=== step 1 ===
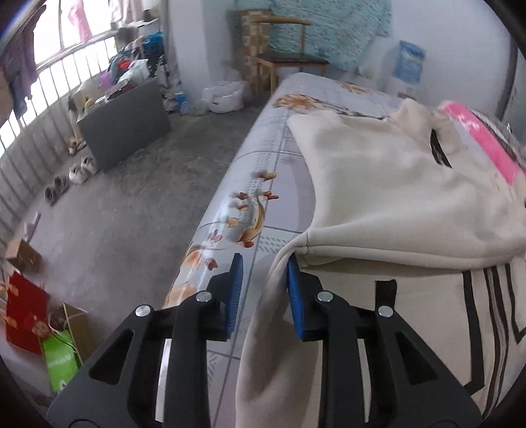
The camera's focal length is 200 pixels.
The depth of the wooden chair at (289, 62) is ninety-six centimetres.
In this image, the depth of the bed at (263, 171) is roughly twenty centimetres.
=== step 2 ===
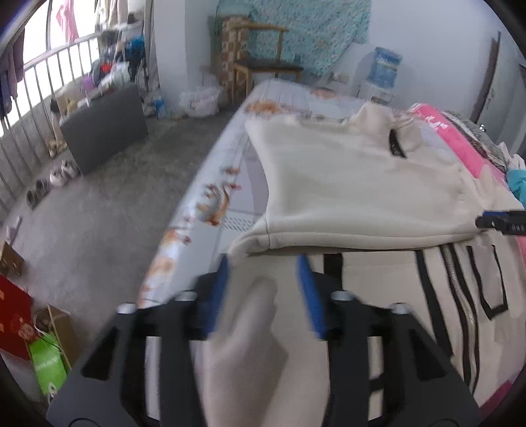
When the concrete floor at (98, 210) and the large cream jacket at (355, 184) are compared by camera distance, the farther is the concrete floor.
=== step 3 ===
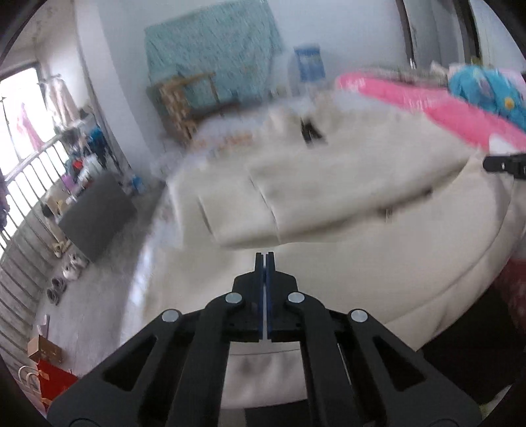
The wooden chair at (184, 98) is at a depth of one hundred sixty-two centimetres.
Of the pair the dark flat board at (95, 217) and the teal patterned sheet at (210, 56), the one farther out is the teal patterned sheet.
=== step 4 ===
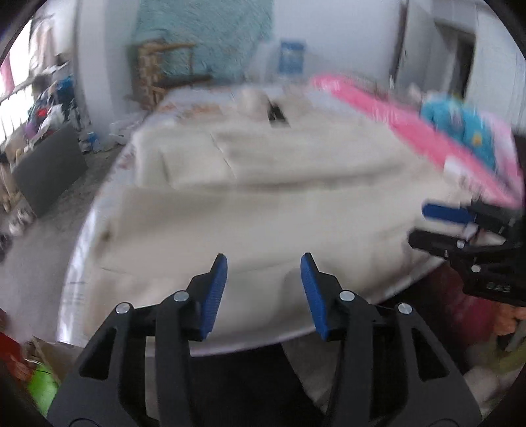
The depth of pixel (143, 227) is sixteen centimetres.
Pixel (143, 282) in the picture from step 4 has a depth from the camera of thirteen centimetres.
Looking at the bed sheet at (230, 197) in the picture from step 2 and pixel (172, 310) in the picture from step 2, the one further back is the bed sheet at (230, 197) in the picture from step 2.
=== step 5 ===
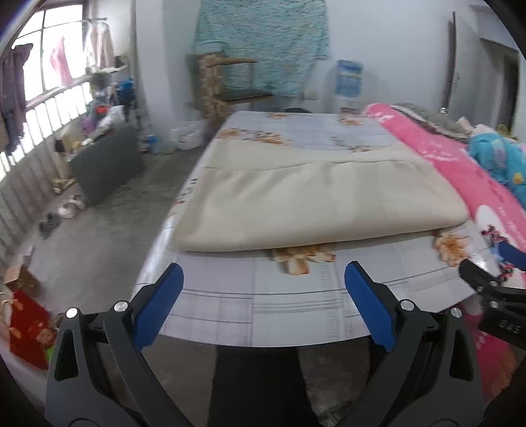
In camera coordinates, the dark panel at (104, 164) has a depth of one hundred four centimetres.
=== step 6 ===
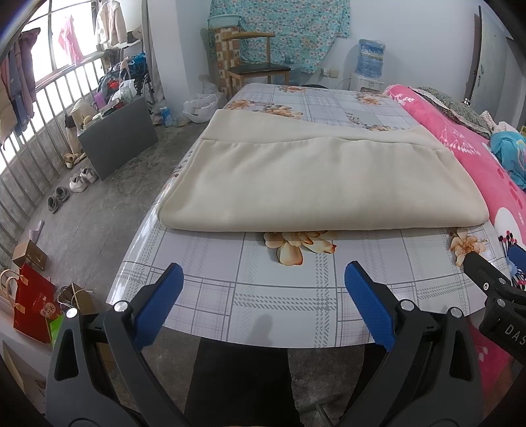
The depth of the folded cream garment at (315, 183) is twenty-two centimetres.
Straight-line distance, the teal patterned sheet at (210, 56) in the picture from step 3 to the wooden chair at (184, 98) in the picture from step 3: fifty-one centimetres.
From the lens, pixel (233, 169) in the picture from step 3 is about twenty-nine centimetres away.
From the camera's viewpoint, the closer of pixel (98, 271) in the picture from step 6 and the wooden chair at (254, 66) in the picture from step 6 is pixel (98, 271) in the picture from step 6.
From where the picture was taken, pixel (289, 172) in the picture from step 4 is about twenty-two centimetres away.
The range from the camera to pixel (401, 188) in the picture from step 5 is twenty-eight centimetres.
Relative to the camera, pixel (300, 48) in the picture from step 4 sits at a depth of one hundred forty-two centimetres.
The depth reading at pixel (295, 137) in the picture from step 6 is twenty-eight centimetres.
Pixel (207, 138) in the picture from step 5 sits one hundred sixty-seven centimetres from the camera.
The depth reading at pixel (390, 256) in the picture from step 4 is fifteen centimetres.
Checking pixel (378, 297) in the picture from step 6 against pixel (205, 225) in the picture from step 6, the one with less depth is pixel (378, 297) in the picture from step 6.
